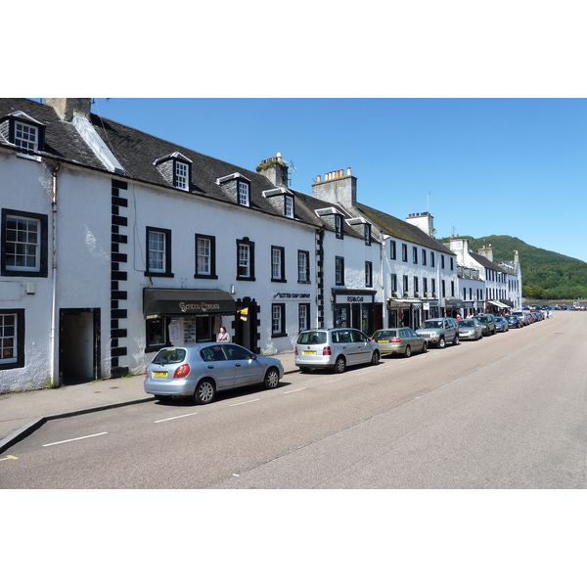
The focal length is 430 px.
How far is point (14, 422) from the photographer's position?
907 cm

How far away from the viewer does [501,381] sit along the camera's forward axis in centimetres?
1306

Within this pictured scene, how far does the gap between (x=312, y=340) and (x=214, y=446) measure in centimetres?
951

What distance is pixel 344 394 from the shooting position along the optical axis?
1159cm

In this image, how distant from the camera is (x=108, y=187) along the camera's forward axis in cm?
1454

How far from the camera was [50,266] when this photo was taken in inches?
507

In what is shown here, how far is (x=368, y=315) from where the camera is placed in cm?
2992

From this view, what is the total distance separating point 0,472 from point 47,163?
9900 mm

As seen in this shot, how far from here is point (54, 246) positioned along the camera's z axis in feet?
42.6

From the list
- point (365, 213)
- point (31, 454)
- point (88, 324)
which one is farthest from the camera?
point (365, 213)

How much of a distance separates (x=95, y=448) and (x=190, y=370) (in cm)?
350

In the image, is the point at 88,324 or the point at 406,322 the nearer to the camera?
the point at 88,324

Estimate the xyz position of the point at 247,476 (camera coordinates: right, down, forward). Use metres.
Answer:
(-0.62, 2.43, 5.68)

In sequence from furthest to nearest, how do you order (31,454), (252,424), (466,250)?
1. (466,250)
2. (252,424)
3. (31,454)

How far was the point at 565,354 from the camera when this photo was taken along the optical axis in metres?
20.1

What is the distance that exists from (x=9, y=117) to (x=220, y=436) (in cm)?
1128

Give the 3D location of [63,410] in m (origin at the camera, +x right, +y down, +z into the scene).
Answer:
(-5.46, 2.77, 10.17)

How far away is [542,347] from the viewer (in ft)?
77.3

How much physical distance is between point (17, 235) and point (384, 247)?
2485 centimetres

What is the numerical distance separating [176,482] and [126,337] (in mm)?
10210

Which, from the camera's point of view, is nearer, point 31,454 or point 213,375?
point 31,454

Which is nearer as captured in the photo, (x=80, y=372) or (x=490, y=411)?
(x=490, y=411)

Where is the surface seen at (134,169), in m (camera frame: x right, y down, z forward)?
(-5.91, -4.60, 15.95)
